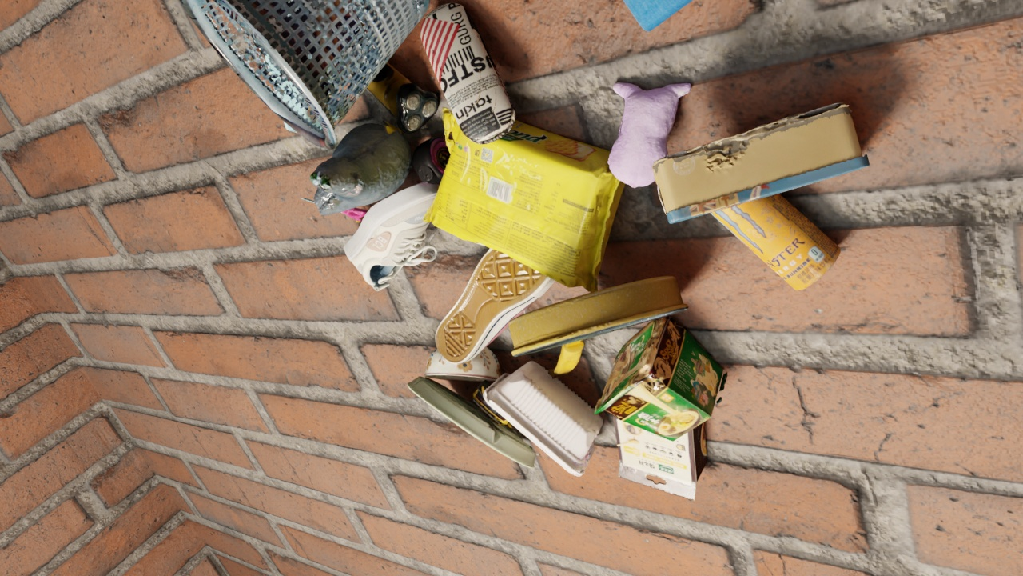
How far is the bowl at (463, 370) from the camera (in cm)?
110.1
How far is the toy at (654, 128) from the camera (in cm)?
74.0
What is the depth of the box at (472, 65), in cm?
79.9
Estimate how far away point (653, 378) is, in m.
0.837
